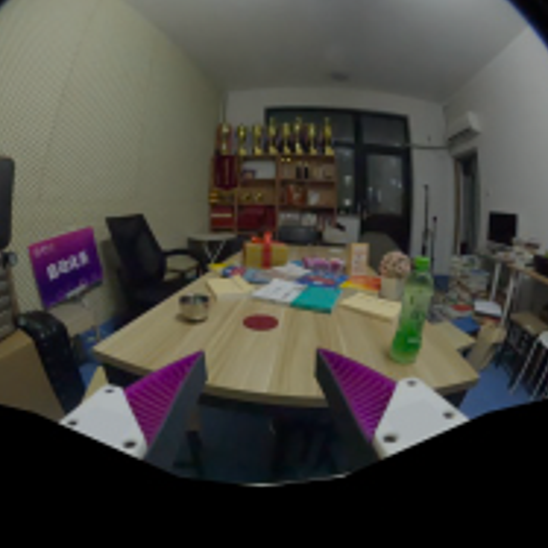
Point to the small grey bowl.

[194, 306]

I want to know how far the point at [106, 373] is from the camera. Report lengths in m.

0.45 metres

